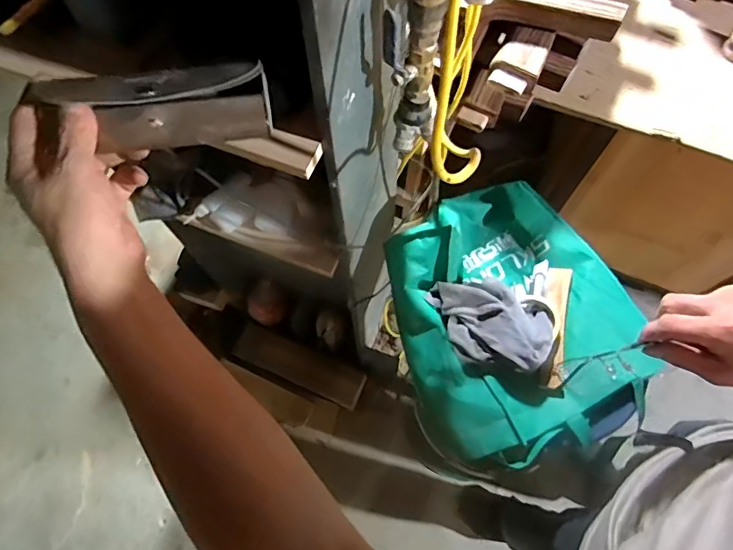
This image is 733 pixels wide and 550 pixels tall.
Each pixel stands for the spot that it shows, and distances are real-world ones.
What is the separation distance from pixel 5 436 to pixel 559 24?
180.6 centimetres

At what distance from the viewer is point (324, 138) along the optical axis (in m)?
0.449

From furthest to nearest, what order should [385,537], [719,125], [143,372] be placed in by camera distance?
[385,537]
[719,125]
[143,372]

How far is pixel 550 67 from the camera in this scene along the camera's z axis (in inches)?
28.64

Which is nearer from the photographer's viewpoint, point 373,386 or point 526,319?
point 526,319

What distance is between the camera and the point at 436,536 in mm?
1414

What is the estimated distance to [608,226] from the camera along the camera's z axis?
1369mm

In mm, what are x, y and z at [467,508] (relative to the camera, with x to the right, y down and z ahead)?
(282, 653, 1359)

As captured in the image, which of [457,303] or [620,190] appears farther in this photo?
[620,190]

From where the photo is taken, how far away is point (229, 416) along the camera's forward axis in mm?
316

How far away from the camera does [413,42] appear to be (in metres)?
0.440

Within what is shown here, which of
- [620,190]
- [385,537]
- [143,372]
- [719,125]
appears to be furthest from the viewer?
[385,537]

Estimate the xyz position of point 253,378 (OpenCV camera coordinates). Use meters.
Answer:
(-0.325, 0.298, 1.397)

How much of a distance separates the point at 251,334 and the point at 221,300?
0.205 m

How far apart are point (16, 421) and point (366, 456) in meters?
1.103

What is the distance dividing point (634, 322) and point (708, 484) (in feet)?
1.119

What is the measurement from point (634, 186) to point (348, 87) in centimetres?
103.1

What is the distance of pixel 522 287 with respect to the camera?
764 mm

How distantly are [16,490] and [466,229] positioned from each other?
4.913 feet

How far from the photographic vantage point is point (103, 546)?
135.7 cm

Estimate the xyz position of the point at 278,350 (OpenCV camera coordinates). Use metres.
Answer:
(-0.259, 0.224, 1.440)

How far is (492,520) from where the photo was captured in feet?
4.406
